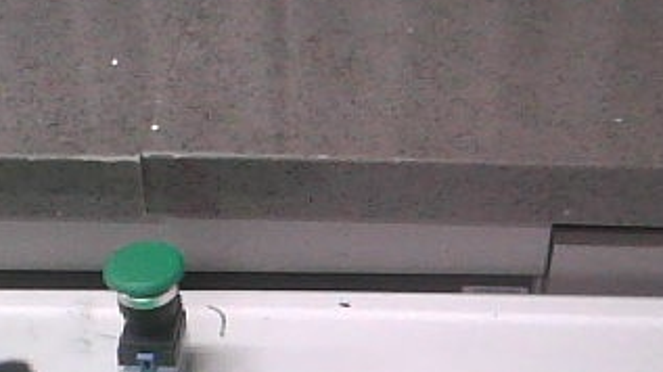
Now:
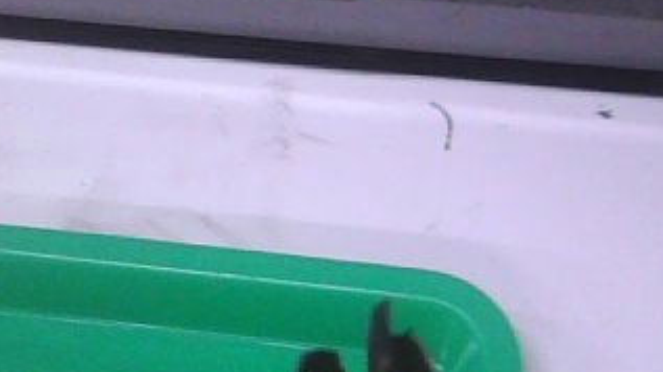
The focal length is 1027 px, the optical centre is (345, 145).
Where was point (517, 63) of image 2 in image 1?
[274, 275]
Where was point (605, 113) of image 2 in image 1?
[344, 304]
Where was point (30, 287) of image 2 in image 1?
out of view
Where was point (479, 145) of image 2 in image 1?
[245, 330]
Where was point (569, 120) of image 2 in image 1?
[315, 309]
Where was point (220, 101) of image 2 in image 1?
[32, 317]
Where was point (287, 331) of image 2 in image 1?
out of view
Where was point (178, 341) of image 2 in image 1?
out of view
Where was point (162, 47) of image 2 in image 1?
out of view
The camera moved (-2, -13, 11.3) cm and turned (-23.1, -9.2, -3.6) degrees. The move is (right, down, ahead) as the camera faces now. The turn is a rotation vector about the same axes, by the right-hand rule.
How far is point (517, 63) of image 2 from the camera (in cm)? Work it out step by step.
Same point in image 1: (274, 275)
Lens distortion: small
Corrected for the turn = (274, 275) rotated by (23.1, 9.2, 3.6) degrees = (447, -148)
Shift in y = -148 - 63 = -211 px
Pixels from centre = -148 - 145 = -293 px
Depth = (focal length * move down - pixels from centre * move ahead) / shift = (1027 * (-13) - (-293) * 11.3) / (-211) = (-13351 - (-3310.9)) / (-211) = -10040.1 / (-211) = 47.6 cm
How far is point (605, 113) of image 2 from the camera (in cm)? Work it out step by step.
Same point in image 1: (344, 304)
Lens distortion: small
Corrected for the turn = (344, 304) rotated by (23.1, 9.2, 3.6) degrees = (517, -113)
Shift in y = -113 - 113 = -226 px
Pixels from centre = -113 - 145 = -258 px
Depth = (focal length * move down - pixels from centre * move ahead) / shift = (1027 * (-13) - (-258) * 11.3) / (-226) = (-13351 - (-2915.4)) / (-226) = -10435.6 / (-226) = 46.2 cm
